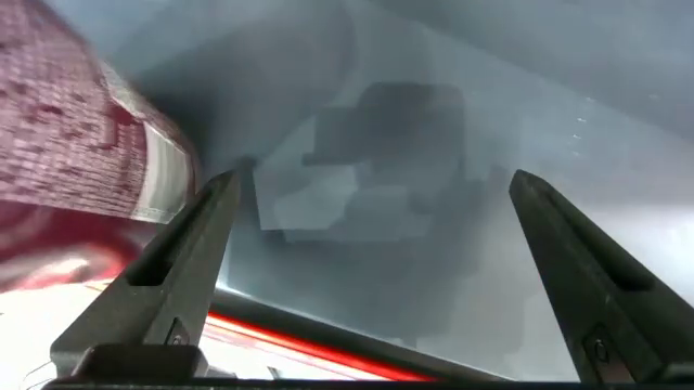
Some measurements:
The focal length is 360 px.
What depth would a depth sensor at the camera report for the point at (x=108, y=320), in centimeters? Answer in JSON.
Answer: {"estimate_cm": 6.9}
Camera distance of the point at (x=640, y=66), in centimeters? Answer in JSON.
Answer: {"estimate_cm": 18.9}
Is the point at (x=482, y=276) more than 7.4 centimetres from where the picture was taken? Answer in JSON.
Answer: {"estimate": true}
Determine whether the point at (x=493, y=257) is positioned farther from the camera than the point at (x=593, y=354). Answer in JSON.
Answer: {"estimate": true}
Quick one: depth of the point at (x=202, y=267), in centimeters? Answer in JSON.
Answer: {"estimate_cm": 9.5}
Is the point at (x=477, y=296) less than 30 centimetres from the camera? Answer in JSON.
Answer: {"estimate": true}
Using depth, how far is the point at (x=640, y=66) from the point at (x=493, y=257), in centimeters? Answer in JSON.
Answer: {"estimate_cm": 13.6}
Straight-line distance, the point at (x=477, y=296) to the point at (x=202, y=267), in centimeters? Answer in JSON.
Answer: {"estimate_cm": 11.2}
